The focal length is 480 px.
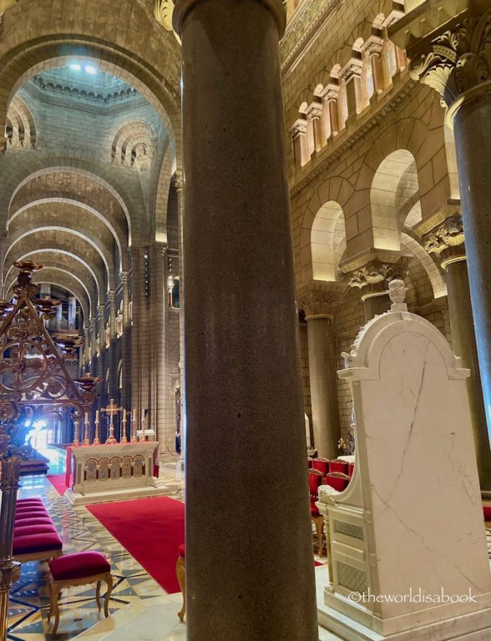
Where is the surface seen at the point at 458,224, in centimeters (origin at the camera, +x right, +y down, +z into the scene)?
(271, -121, 612)

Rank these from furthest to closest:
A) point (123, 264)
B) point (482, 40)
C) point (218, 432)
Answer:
point (123, 264) > point (482, 40) > point (218, 432)

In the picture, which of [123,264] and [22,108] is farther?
[123,264]

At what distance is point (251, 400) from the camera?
1.61 m

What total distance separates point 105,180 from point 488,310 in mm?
17022

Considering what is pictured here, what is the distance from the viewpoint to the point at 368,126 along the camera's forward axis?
794 cm

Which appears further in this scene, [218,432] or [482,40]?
[482,40]

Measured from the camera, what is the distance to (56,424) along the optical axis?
3491 cm

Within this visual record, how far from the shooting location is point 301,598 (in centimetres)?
153

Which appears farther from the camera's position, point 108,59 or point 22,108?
point 22,108

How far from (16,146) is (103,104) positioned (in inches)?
140

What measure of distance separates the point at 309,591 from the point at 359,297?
42.7 ft

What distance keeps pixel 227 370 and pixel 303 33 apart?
402 inches

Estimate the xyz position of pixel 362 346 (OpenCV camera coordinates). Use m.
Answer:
(0.63, 0.14, 2.58)

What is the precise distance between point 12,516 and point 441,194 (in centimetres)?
585

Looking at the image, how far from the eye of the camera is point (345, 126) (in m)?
8.65

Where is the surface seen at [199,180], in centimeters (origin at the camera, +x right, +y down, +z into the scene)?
(-18, -53, 183)

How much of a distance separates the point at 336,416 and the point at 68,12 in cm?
996

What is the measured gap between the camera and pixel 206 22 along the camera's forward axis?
1.94m

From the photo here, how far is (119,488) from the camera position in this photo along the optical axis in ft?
31.8

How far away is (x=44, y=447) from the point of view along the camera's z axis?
105ft

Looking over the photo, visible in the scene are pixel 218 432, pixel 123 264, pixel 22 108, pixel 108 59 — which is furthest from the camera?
pixel 123 264

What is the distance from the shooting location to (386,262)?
25.5ft
